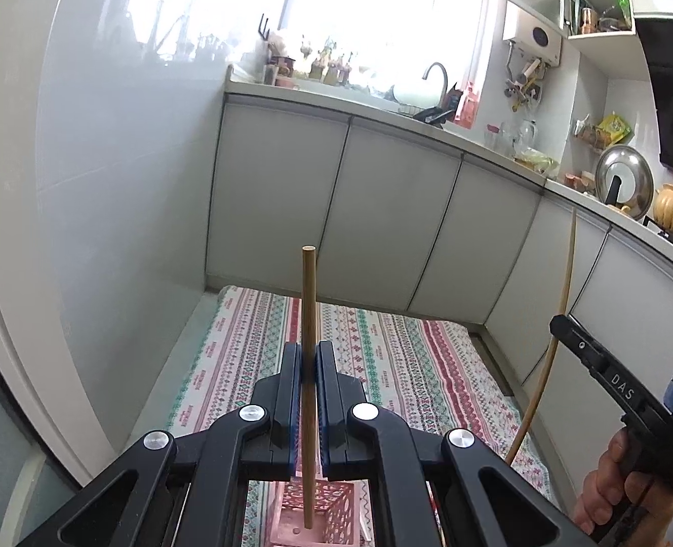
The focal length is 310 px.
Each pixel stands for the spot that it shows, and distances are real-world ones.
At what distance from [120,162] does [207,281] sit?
2.541 ft

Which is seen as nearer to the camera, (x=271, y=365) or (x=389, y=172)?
(x=271, y=365)

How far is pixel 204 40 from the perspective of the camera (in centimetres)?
53.0

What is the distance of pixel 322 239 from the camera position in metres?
1.077

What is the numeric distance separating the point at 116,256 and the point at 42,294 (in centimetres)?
35.9

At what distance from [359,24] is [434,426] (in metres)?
1.777

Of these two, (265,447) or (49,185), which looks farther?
(49,185)

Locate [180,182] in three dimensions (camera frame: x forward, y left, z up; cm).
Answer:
(68.0, 38.5, 22.9)

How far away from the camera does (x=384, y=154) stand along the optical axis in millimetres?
951

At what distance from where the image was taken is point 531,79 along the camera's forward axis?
3.987 feet

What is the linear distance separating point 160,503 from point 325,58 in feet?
5.424

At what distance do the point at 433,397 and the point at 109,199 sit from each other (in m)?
0.661

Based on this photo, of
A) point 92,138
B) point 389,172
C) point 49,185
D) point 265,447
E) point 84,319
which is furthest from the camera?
point 389,172

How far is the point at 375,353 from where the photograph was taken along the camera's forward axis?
0.603m

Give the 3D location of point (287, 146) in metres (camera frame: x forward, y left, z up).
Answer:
(0.919, 0.150, 0.401)

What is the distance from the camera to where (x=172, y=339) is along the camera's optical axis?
2.775 ft

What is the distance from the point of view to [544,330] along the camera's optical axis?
93.5 cm

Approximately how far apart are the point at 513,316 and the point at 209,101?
132.4 centimetres

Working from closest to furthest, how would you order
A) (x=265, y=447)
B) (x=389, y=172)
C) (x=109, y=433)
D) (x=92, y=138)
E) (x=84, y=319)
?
(x=265, y=447) → (x=92, y=138) → (x=84, y=319) → (x=109, y=433) → (x=389, y=172)

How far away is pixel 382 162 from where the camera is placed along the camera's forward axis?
96.2cm

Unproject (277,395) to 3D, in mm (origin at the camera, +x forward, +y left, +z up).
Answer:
(89, 18, -38)

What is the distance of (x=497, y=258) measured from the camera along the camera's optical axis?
115.8cm

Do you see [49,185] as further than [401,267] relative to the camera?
No
